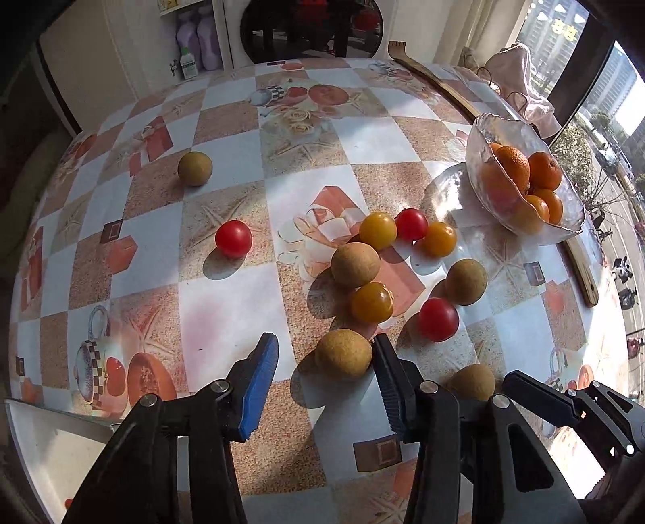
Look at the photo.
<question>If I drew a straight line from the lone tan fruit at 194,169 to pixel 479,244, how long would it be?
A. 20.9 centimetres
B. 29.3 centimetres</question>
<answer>A. 20.9 centimetres</answer>
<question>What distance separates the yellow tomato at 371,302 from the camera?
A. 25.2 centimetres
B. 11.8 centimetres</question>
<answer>B. 11.8 centimetres</answer>
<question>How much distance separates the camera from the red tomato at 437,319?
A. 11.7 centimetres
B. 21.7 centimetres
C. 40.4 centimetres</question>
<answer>A. 11.7 centimetres</answer>
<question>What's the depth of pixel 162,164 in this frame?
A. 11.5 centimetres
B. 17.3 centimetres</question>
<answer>B. 17.3 centimetres</answer>
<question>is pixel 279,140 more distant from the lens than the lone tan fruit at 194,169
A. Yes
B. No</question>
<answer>A. Yes</answer>
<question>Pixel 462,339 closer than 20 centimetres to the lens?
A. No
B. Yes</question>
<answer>B. Yes</answer>
